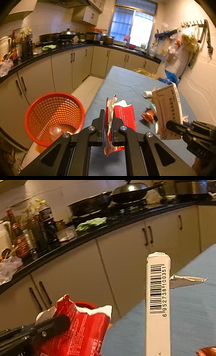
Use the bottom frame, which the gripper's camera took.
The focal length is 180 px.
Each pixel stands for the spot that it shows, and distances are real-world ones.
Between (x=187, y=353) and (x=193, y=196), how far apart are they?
1679 mm

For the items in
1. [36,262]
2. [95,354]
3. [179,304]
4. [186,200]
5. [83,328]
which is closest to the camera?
[95,354]

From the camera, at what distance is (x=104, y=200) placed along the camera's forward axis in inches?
45.76

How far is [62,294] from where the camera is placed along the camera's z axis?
2.992 ft

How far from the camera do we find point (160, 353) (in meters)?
0.084

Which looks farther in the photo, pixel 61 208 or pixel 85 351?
pixel 61 208

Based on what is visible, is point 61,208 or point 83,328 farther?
point 61,208

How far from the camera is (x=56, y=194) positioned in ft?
4.354

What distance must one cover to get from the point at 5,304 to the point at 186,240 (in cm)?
145.8

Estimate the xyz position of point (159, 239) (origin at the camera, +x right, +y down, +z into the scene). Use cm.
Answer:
(36.8, -22.0, 131.0)

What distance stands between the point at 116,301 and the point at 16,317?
24.39 inches

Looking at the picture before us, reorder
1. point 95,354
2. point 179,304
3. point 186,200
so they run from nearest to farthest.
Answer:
point 95,354 < point 179,304 < point 186,200

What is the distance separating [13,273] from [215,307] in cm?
76.5

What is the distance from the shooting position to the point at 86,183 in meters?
1.463

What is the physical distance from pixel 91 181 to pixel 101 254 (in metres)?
0.831

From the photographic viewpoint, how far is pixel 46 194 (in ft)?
4.196

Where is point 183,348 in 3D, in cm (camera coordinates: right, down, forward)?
(10.8, 11.5, 23.1)

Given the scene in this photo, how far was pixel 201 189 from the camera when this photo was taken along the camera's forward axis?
149.6 cm

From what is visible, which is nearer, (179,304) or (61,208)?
(179,304)

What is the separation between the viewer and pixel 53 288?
87.9 centimetres

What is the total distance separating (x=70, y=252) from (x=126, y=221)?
1.292ft

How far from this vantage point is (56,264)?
87.8 cm

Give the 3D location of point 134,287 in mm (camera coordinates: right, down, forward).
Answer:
(181, 135, 1231)
